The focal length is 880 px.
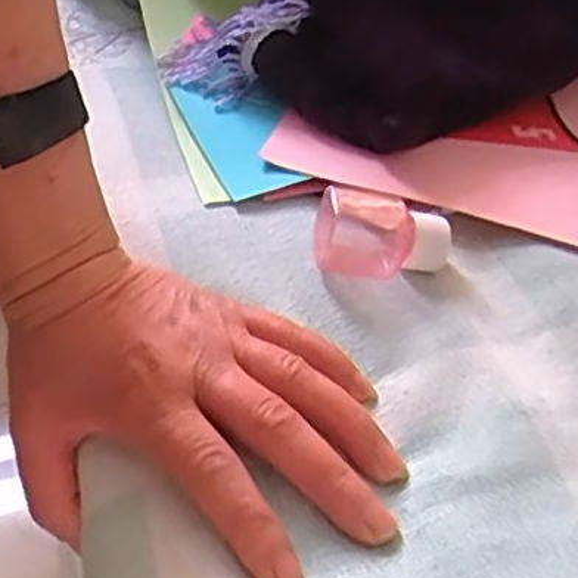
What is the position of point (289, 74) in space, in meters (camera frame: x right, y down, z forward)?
(0.000, -0.111, 0.447)

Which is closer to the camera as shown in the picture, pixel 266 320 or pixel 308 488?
pixel 308 488

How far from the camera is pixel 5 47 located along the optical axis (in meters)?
0.305

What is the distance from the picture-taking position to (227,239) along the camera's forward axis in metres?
0.392

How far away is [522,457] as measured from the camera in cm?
32.2

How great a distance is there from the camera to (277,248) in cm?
39.2

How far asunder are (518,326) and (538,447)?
63 millimetres

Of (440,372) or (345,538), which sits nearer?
(345,538)

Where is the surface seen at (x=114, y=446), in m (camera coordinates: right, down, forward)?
(-0.062, 0.056, 0.314)

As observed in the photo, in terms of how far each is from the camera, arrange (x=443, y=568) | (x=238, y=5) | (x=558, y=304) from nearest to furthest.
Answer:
(x=443, y=568) → (x=558, y=304) → (x=238, y=5)

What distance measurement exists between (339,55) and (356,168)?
6.0cm

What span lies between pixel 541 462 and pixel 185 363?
13.3 centimetres

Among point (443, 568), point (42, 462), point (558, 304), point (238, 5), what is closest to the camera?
point (443, 568)

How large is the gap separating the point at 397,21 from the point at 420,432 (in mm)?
207

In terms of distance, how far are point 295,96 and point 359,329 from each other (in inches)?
5.64

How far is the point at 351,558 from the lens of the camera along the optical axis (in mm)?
298

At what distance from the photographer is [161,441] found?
30.3cm

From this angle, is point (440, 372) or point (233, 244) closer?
point (440, 372)

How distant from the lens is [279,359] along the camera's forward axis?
1.081 ft

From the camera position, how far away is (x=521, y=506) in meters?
0.309

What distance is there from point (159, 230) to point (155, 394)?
0.368 feet

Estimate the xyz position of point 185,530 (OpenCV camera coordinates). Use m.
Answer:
(-0.035, 0.080, 0.294)

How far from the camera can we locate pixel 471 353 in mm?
350
